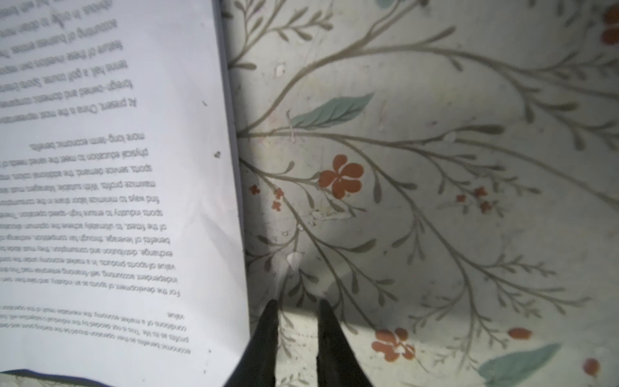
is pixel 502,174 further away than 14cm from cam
no

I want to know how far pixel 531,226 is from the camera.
7.7cm

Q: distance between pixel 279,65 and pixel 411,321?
10.8cm

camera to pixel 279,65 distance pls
7.5cm

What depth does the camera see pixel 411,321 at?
9.2cm

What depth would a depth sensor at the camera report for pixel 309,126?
7.9cm

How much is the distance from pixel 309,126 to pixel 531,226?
8.6cm

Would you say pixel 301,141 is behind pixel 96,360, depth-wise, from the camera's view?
no

